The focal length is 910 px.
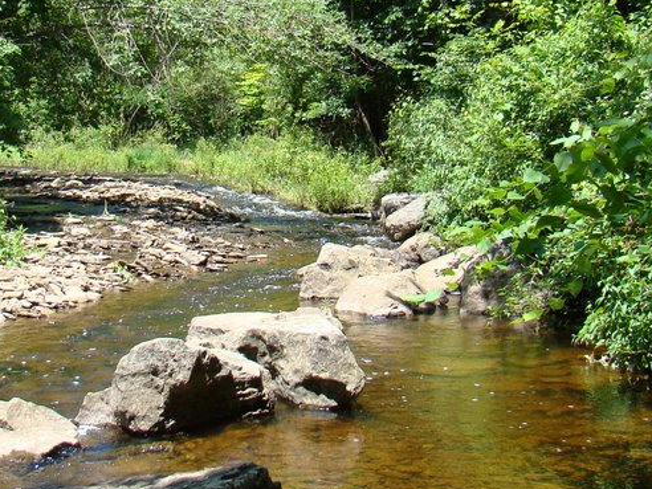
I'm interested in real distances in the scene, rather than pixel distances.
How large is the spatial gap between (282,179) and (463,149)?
470 inches

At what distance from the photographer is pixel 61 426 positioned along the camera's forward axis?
7108 mm

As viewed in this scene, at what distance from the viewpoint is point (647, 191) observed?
14.6 ft

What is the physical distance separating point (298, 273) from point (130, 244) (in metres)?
3.69

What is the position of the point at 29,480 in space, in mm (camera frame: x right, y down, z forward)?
(-2030, 1604, 6271)

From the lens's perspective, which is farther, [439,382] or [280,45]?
[280,45]

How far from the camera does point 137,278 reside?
551 inches

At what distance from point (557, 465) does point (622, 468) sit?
1.41 ft

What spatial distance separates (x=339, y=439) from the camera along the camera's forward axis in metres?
7.24

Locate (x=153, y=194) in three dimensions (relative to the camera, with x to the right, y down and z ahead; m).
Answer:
(-4.29, -1.26, 22.29)

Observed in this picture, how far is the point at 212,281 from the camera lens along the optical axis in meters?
13.9

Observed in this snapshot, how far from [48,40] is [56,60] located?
458 mm

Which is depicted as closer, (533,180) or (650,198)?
(533,180)

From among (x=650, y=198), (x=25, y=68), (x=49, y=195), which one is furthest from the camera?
(x=49, y=195)

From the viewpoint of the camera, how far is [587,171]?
3.10 meters

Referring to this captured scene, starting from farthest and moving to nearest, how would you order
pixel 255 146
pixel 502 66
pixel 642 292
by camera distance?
pixel 255 146 → pixel 502 66 → pixel 642 292

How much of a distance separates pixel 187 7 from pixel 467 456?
14278 millimetres

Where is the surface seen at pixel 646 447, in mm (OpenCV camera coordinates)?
(2333, 1468, 6973)

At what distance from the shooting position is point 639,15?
35.9 ft

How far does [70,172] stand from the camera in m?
28.8

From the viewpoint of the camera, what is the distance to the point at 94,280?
13369mm

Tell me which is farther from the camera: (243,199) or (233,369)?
(243,199)

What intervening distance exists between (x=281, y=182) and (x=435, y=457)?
1841 centimetres
